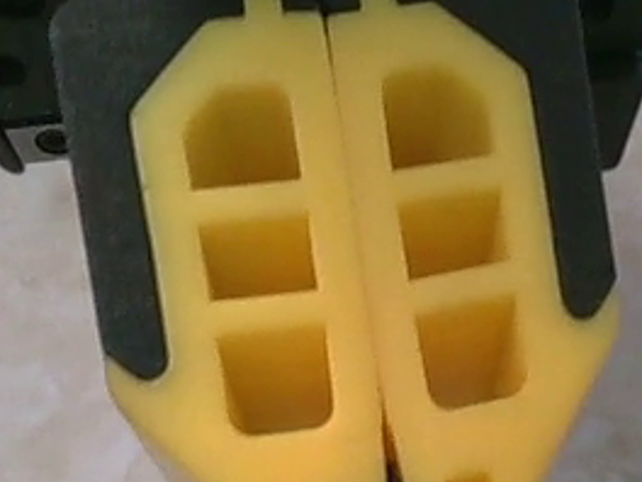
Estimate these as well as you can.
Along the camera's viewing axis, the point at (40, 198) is 37.4 centimeters out.
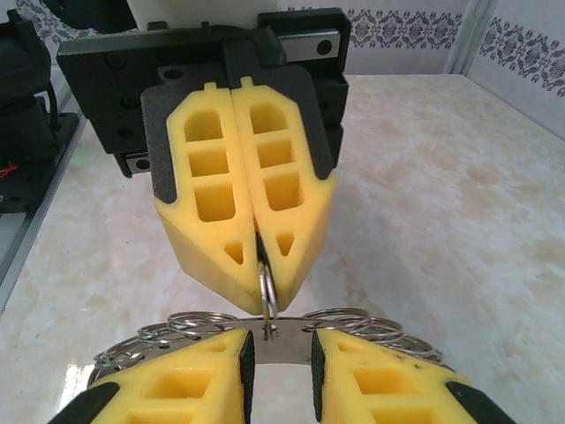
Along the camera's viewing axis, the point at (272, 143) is 10.2 centimeters out.
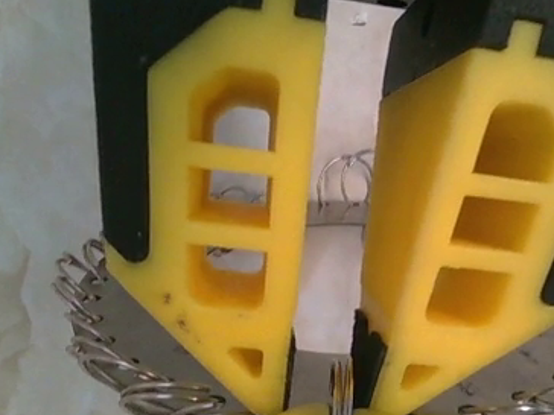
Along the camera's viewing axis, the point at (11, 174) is 23.6 centimeters out.
